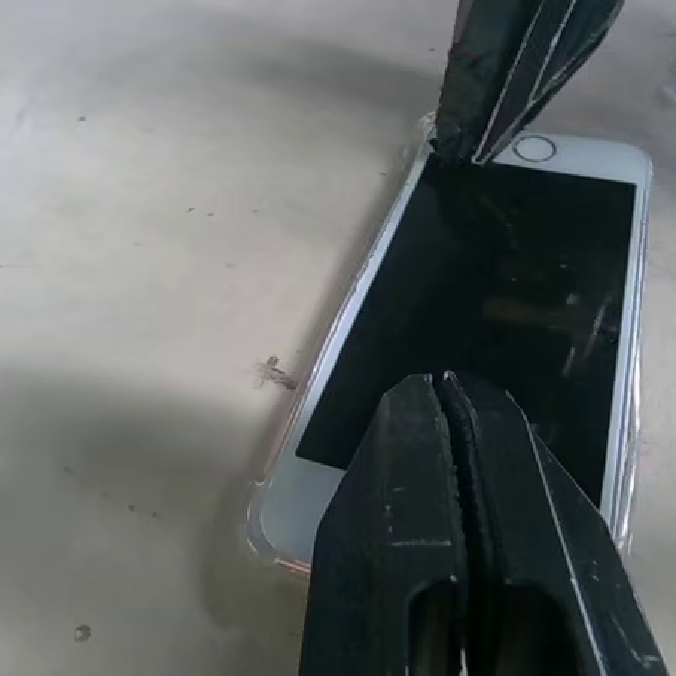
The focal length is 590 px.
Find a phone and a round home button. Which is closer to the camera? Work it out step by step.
Phone: pixel (501, 271), depth ≈ 13.1 cm
Round home button: pixel (535, 149), depth ≈ 15.2 cm
Comparison: 13.1 < 15.2
Answer: phone
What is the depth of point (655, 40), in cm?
19.6
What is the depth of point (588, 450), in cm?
10.8
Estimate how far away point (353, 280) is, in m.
0.125
